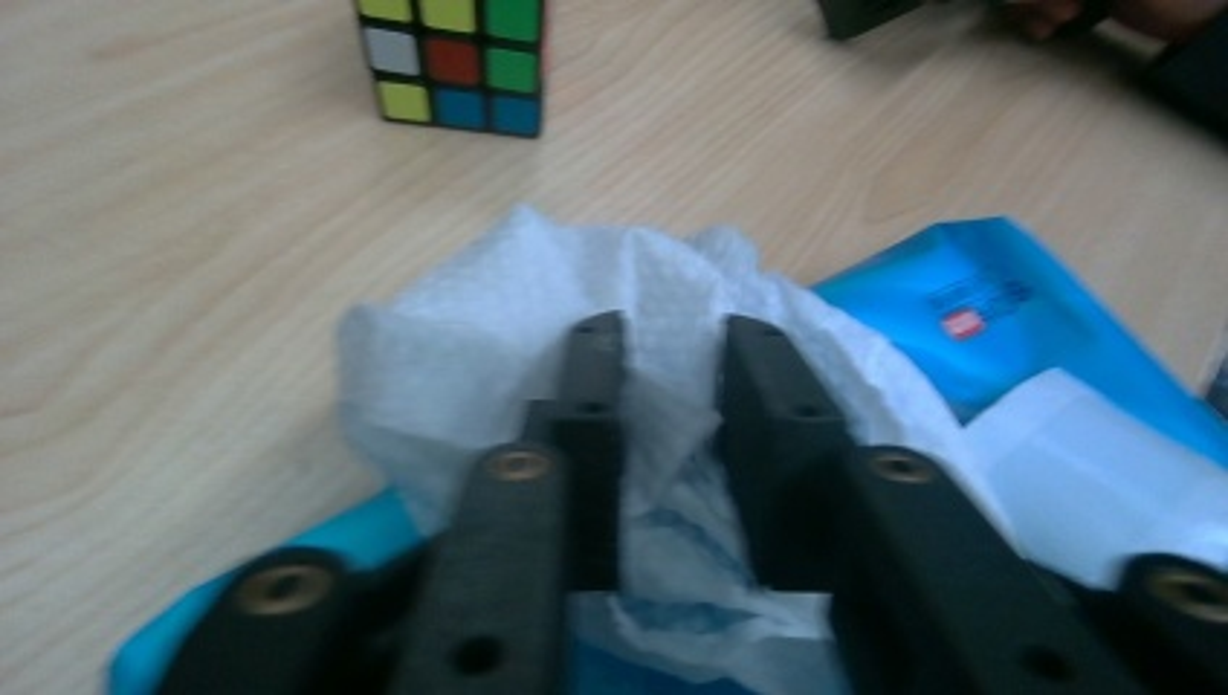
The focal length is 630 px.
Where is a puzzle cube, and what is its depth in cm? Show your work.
Location: (453, 50)
Edge pixels: (372, 68), (543, 68)
Size in pixels = 543 - 372 = 171 px
True size: about 5.4 cm
Depth = focal length * true size / size in pixels = 630 * 5.4 / 171 = 19.9 cm
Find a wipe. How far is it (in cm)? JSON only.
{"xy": [453, 351], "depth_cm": 10.8}
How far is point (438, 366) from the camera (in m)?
0.108
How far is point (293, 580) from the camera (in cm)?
5.9
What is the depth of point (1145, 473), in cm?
10.8
